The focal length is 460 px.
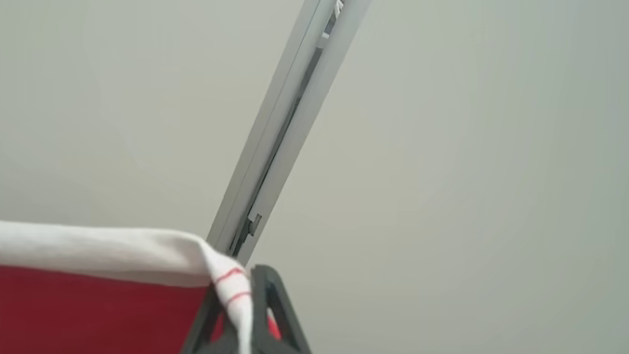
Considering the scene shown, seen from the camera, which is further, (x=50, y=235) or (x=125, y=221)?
(x=125, y=221)

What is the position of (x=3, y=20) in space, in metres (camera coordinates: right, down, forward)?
(-0.523, -0.268, 0.737)

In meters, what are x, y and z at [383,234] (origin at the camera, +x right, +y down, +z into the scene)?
(0.088, 0.077, 0.619)

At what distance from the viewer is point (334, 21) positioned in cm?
62.7

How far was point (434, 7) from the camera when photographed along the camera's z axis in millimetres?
596

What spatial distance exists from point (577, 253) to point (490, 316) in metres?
0.120

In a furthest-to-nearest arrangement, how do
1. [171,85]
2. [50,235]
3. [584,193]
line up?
[171,85]
[584,193]
[50,235]

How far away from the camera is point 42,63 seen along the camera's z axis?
0.724 metres

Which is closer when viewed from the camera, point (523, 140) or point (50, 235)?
point (50, 235)

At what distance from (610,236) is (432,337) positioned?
230 mm

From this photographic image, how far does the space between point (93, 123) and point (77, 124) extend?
32 mm

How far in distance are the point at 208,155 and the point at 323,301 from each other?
26.8 centimetres

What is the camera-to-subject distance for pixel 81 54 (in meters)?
0.704

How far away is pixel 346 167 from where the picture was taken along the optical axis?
24.75 inches

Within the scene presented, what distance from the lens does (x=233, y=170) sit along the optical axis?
65.8 centimetres

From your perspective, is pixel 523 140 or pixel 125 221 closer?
pixel 523 140

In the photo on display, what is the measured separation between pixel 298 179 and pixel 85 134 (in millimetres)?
362

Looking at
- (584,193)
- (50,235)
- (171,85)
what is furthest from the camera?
(171,85)

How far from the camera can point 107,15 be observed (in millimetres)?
690

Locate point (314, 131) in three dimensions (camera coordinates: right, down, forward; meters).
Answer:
(-0.002, -0.059, 0.636)

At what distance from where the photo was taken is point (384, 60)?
24.13 inches

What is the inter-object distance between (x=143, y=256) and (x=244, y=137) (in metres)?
0.567

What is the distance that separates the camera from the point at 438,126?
1.965ft
